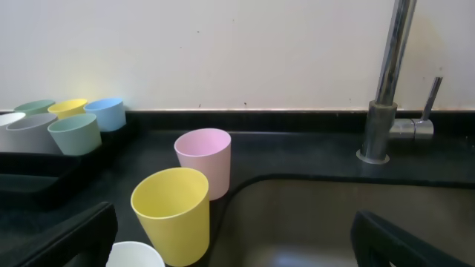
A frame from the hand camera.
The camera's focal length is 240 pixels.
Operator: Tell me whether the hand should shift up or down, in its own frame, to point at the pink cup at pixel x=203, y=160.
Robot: Down.
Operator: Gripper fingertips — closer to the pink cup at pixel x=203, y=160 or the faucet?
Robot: The pink cup.
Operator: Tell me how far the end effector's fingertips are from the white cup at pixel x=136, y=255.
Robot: Roughly 13.3 centimeters.
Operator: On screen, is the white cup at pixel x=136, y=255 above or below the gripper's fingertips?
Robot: Below.
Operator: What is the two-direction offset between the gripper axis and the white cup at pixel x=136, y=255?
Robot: 7.9 centimeters left, 9.7 centimeters down.
